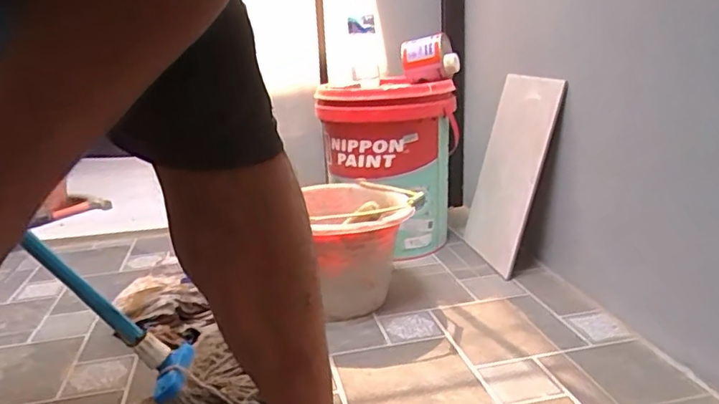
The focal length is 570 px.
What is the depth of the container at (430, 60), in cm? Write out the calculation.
Endpoints: (402, 67), (459, 57)
True size ≈ 13.0 cm
Size in the image = √((459 - 402)² + (67 - 57)²) = 58 px
Distance from the camera = focal length × true size / size in the image = 570 × 13.0 / 58 = 127.8 cm
